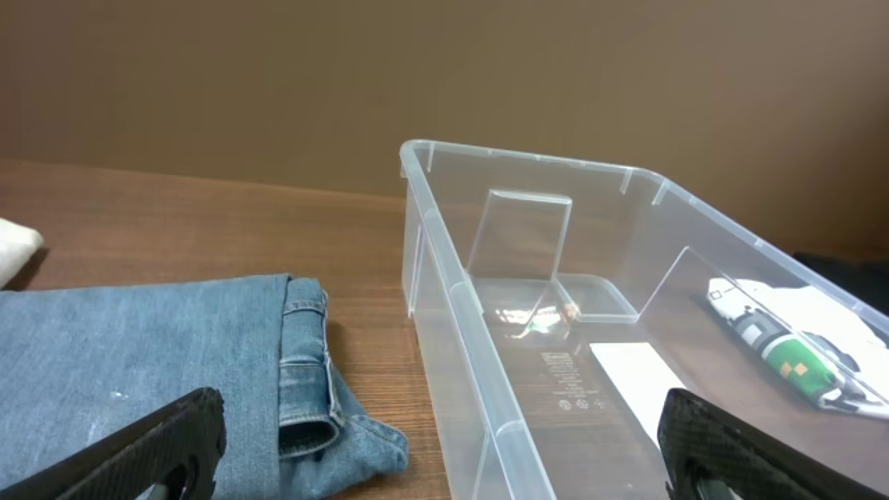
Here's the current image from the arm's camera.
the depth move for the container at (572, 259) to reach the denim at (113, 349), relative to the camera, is closer
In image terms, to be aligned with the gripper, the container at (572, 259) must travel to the left.
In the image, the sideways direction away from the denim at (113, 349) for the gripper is right.
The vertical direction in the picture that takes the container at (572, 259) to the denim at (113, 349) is down.
